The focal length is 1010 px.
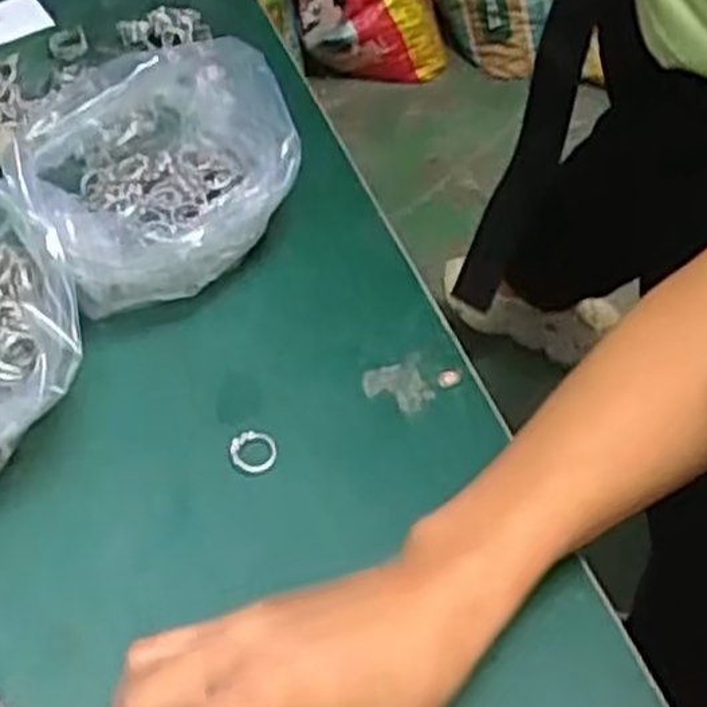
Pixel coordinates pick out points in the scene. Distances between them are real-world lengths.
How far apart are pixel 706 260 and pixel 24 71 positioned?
46.5cm

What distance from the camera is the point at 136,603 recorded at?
0.428m

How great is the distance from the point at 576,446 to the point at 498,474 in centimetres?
3.1

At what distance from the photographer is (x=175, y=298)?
51.3 cm

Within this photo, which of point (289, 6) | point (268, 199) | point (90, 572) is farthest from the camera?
point (289, 6)

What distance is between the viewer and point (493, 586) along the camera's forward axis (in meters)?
0.361

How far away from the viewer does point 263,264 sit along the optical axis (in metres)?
0.537

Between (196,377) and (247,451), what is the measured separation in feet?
0.159

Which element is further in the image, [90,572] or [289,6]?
[289,6]

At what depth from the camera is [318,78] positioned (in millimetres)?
1839

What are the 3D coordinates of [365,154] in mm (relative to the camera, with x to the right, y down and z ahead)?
(20, -341, 1700)

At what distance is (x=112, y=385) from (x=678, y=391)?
0.845 feet

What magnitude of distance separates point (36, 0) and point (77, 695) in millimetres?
516

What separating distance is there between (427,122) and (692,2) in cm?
128.2

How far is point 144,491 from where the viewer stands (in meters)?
0.450

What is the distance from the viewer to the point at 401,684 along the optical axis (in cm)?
34.4

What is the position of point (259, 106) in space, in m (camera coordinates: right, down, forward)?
(-0.052, -0.136, 0.542)

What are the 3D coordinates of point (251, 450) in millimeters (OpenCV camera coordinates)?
(-47, 44, 465)

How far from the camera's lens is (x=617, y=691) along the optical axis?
399 mm

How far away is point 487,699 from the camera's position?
0.403 m

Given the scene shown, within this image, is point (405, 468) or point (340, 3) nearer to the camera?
point (405, 468)

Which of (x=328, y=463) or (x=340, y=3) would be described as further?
(x=340, y=3)

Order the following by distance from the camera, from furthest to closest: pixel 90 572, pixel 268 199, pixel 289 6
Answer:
pixel 289 6 → pixel 268 199 → pixel 90 572
